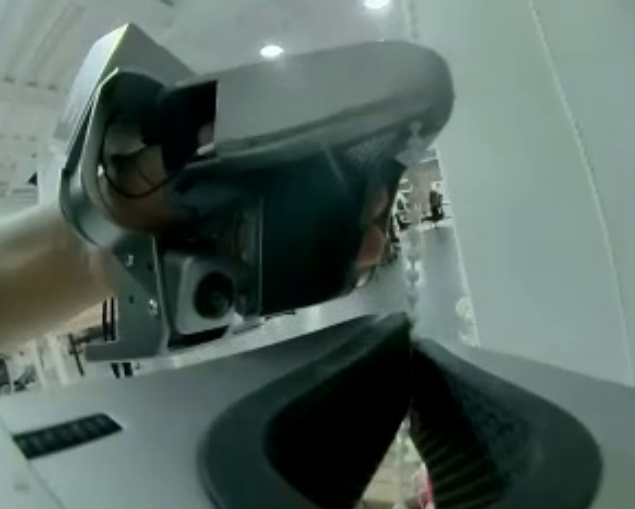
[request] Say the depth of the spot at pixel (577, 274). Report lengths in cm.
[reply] 23 cm
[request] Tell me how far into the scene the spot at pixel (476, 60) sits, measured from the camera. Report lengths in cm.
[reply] 23 cm
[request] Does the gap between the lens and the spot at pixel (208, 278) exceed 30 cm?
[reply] No
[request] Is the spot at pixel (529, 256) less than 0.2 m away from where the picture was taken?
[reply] No
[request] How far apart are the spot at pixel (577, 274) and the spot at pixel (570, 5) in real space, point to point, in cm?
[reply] 24 cm
